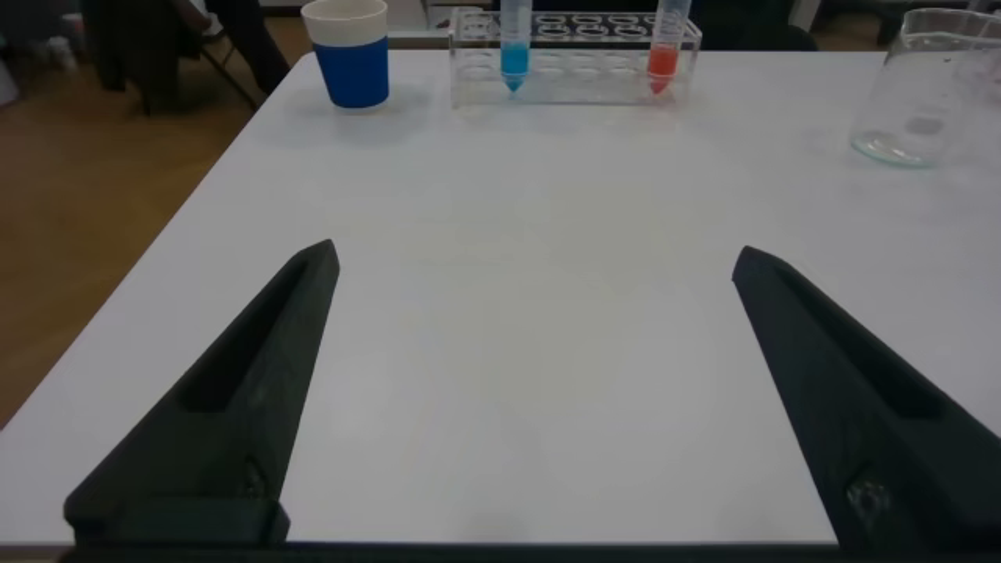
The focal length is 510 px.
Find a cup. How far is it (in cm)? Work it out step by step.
Pixel: (346, 22)
Edge pixels: (315, 55), (387, 53)
Span in pixels = √((387 - 315)² + (55 - 53)²) = 72 px
True span ≈ 6.5 cm
Depth = focal length · true span / span in pixels = 510 · 6.5 / 72 = 46.0 cm
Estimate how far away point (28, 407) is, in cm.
25.6
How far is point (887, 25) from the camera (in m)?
2.638
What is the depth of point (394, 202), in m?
0.387
